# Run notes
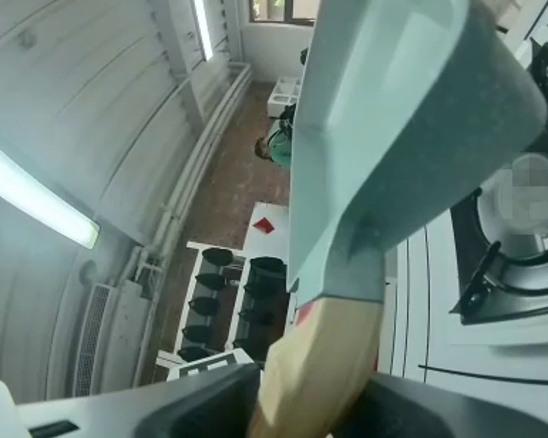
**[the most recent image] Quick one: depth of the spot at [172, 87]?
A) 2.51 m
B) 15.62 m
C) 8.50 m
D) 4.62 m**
A

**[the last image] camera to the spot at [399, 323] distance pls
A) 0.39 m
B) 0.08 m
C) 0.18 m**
A

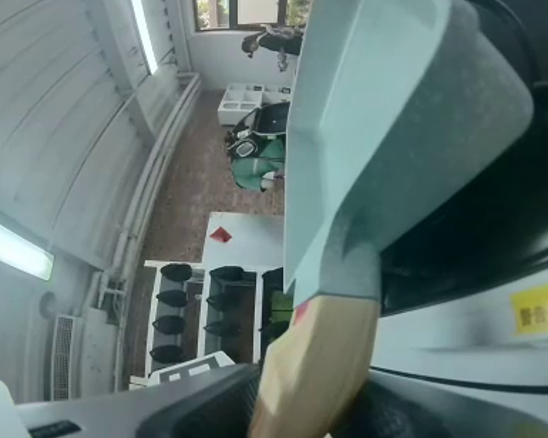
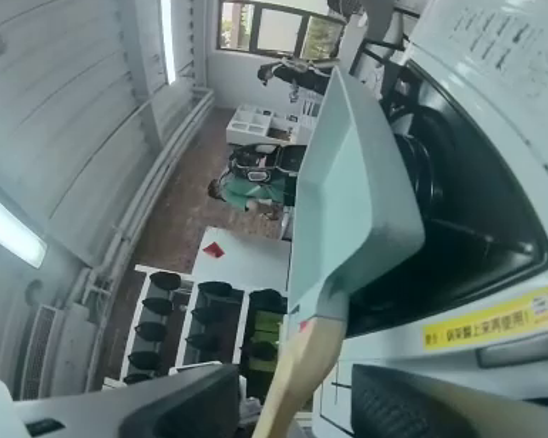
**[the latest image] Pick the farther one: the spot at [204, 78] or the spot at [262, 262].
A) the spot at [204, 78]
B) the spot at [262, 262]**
A

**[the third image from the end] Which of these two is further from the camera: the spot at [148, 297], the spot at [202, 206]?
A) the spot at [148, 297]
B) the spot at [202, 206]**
B

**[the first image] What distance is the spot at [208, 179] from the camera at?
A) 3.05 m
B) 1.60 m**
A

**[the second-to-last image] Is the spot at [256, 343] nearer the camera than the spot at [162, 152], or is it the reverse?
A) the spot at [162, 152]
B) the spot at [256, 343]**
B

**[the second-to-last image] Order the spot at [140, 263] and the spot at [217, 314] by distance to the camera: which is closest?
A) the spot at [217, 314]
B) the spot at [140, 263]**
A

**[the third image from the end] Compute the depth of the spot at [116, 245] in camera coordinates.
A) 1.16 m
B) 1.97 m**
B

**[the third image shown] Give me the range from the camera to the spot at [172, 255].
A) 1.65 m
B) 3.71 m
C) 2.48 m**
C

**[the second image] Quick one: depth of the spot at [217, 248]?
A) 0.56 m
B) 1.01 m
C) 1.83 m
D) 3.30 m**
C

